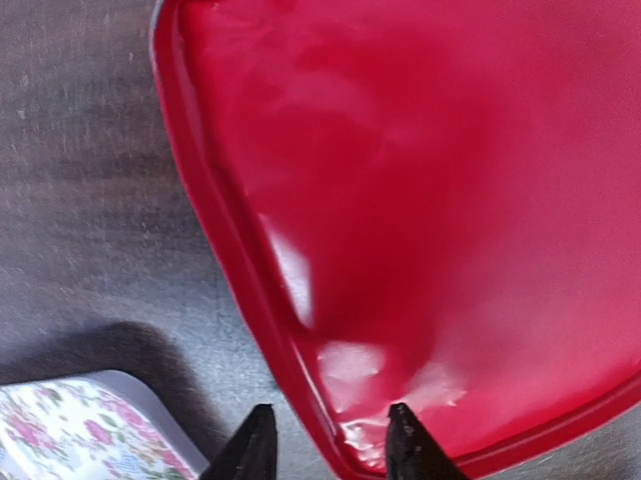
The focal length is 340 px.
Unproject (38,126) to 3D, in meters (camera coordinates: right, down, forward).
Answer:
(-0.095, -0.037, 0.080)

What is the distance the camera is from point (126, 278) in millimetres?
93

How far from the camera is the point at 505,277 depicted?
89 millimetres

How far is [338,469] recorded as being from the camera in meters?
0.10

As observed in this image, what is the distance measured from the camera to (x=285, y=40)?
74mm

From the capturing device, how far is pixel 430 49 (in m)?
0.07

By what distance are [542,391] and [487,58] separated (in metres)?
0.11

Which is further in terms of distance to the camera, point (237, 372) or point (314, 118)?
point (237, 372)

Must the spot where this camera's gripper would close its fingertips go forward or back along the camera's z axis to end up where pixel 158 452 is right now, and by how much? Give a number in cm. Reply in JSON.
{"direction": "forward", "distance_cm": 1.9}

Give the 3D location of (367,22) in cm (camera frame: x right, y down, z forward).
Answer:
(1.0, -5.3, 7.2)

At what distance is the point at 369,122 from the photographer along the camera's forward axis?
79 millimetres

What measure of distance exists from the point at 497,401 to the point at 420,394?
0.103ft

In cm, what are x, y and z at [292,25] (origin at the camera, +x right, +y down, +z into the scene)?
(-0.8, -5.3, 7.3)

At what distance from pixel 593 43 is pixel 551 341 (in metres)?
0.10

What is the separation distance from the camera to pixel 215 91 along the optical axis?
7.8 cm

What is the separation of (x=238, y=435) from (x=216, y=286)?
0.04m

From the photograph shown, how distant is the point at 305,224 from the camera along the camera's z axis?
0.283 ft

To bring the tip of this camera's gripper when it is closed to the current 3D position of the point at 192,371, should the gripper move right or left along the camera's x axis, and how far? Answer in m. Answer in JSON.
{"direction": "left", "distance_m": 0.046}

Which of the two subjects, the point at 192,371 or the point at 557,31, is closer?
the point at 557,31

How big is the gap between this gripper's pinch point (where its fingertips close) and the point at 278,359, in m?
0.03

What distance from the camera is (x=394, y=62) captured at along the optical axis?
0.245ft

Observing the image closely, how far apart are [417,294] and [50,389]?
6.23 inches

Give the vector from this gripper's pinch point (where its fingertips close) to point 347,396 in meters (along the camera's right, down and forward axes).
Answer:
(0.005, -0.004, 0.008)

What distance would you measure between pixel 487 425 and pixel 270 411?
0.08 meters
